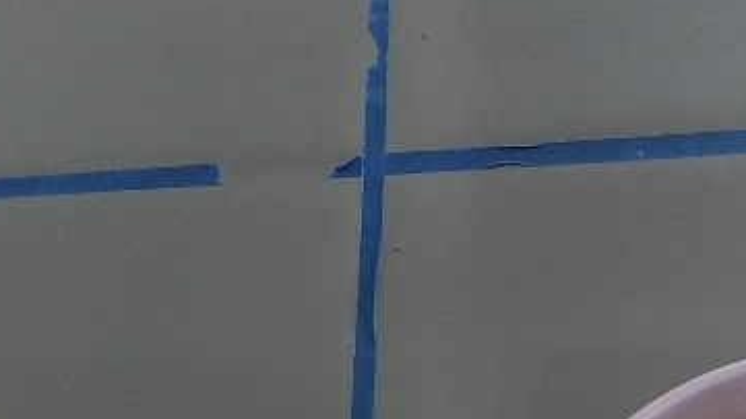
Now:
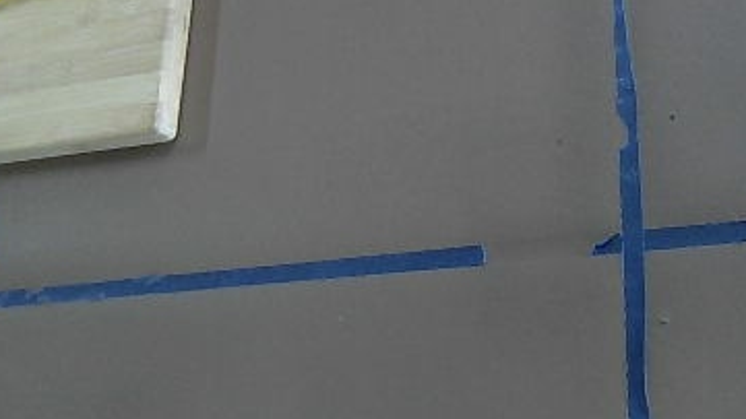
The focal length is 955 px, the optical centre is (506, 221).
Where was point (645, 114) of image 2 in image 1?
[397, 33]
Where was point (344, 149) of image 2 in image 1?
[78, 55]
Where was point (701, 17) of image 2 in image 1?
out of view
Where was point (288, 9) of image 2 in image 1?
out of view
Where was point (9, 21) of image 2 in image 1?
out of view
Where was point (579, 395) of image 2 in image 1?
[307, 324]
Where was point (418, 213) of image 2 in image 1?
[153, 128]
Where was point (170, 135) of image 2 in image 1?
out of view
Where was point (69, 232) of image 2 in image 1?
out of view
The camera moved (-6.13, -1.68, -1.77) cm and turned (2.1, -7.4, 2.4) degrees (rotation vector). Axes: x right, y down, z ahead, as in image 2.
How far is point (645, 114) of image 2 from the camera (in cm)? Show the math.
Match in image 1: (397, 33)
Lens distortion: small
Corrected for the turn = (397, 33) rotated by (-2.1, 7.4, -2.4) degrees = (514, 72)
Disparity in x = 514 - 645 = -131 px
Pixels from centre = 514 - 506 = 8 px
Depth = (focal length · move right - pixels from centre · move ahead) / disparity = (955 · (-6.13) - 8 · (-1.77)) / (-131) = (-5854.15 - (-14.16)) / (-131) = -5839.99 / (-131) = 44.6 cm
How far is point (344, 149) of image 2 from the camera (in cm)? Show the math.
Match in image 1: (78, 55)
Lens distortion: small
Corrected for the turn = (78, 55) rotated by (-2.1, 7.4, -2.4) degrees = (215, 112)
Disparity in x = 215 - 344 = -129 px
Pixels from centre = 215 - 506 = -291 px
Depth = (focal length · move right - pixels from centre · move ahead) / disparity = (955 · (-6.13) - (-291) · (-1.77)) / (-129) = (-5854.15 - 515.07) / (-129) = -6369.22 / (-129) = 49.4 cm
